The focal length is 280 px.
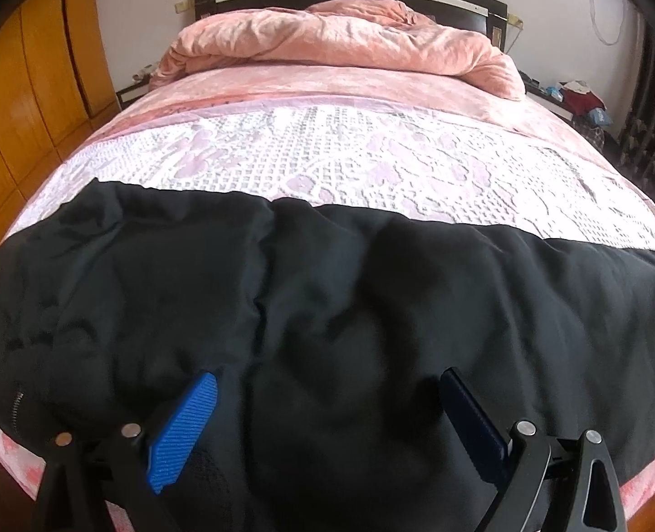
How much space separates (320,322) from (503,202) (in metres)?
0.250

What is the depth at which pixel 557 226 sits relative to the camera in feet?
0.773

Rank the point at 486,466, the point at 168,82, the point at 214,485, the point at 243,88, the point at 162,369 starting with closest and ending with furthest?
the point at 486,466 < the point at 214,485 < the point at 162,369 < the point at 243,88 < the point at 168,82

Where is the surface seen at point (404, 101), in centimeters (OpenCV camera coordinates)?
(14.7, -32.2, 46.1)

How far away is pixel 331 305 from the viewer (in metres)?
0.131

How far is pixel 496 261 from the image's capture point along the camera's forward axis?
14.6cm

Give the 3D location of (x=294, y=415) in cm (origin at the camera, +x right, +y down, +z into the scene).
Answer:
(-1.4, 6.0, 10.0)

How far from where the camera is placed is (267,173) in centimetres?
26.7

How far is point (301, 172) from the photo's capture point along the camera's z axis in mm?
267

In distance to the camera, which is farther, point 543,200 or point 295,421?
point 543,200

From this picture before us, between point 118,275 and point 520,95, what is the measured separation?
1.134 meters

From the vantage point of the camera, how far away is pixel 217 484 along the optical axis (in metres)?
0.080

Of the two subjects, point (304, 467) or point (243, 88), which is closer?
point (304, 467)

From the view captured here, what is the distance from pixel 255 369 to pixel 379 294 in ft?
0.224

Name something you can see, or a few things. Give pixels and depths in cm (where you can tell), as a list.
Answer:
- rumpled pink quilt [351,41]
- wooden wardrobe [19,95]
- black pants [351,309]: 13.0 cm
- bed [328,173]: 26.6 cm

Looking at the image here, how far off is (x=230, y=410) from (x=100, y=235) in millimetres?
167

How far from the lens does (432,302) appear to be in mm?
126

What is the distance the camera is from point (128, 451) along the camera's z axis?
0.047 m
